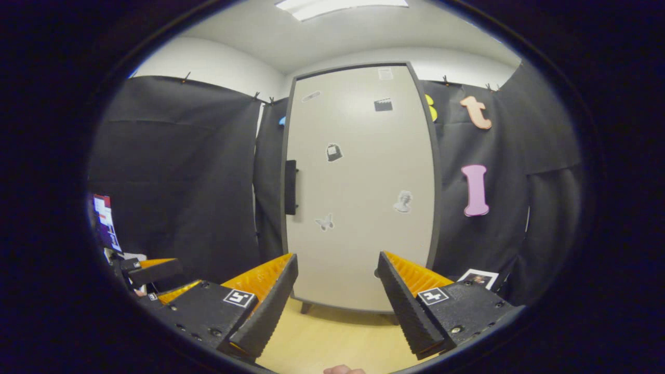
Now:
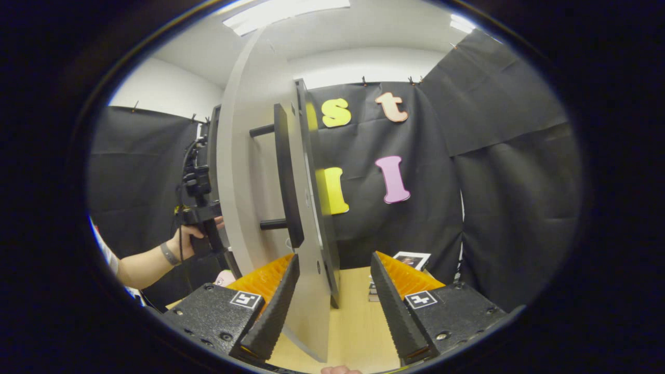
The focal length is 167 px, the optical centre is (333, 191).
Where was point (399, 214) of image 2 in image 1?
[472, 228]
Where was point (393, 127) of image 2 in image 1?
[478, 134]
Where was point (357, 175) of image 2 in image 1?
[442, 180]
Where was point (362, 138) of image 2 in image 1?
[448, 141]
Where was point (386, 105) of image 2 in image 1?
[471, 109]
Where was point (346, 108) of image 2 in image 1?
[432, 105]
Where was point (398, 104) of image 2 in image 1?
[482, 110]
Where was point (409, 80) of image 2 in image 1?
[487, 87]
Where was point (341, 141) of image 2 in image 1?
hidden
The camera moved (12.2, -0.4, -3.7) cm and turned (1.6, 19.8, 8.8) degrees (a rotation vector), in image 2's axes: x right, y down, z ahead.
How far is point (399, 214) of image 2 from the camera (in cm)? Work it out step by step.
In image 1: (472, 228)
Lens distortion: too large to triangulate
Depth: about 78.9 cm
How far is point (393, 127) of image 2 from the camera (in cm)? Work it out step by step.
In image 1: (478, 134)
Lens distortion: too large to triangulate
Depth: about 81.7 cm
